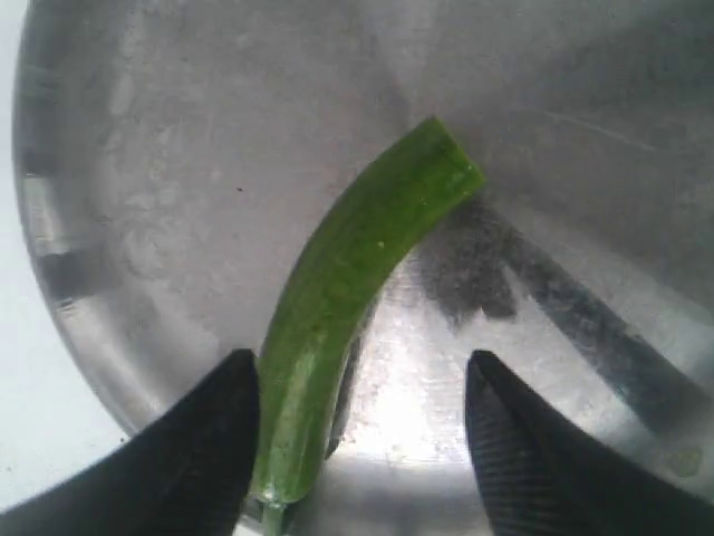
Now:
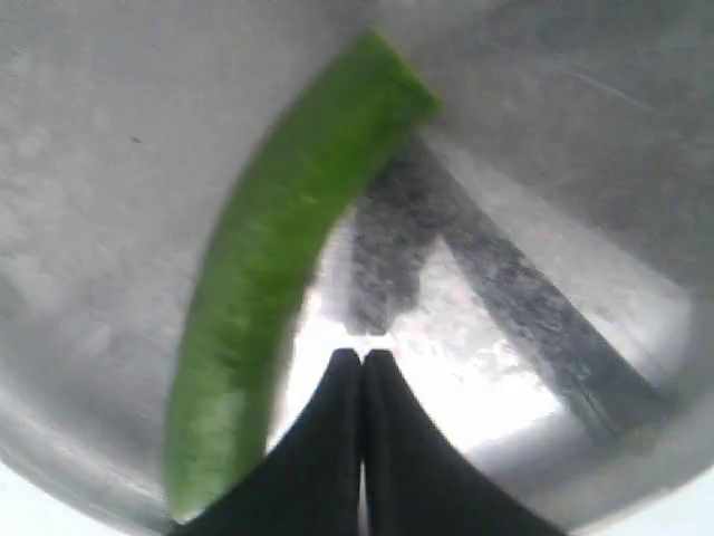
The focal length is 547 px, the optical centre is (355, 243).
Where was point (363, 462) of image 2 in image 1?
on the gripper
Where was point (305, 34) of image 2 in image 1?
[362, 105]
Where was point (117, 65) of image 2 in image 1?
[230, 135]
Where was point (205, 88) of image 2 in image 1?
[290, 149]
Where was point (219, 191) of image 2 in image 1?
[298, 225]
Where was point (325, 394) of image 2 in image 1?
on the gripper
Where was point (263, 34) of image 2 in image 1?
[332, 107]
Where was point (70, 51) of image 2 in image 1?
[199, 128]
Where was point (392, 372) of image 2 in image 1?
on the gripper
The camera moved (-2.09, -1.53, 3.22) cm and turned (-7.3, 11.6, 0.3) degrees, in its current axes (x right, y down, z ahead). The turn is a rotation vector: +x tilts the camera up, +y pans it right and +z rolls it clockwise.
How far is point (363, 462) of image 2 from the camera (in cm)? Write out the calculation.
Same point in image 1: it moves with the camera, so can't triangulate
Depth by eye ≈ 9.7 cm
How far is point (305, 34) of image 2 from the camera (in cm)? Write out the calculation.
Same point in image 1: (362, 105)
Lens distortion: small
Corrected for the turn = (362, 105) rotated by (7.3, -11.6, -0.3) degrees = (247, 25)
Parallax in x = 247 - 305 = -58 px
Pixels from centre = 247 - 355 = -108 px
Depth = (focal length * move right - pixels from centre * move ahead) / parallax = (547 * (-2.09) - (-108) * 3.22) / (-58) = (-1143.23 - (-347.76)) / (-58) = -795.47 / (-58) = 13.7 cm
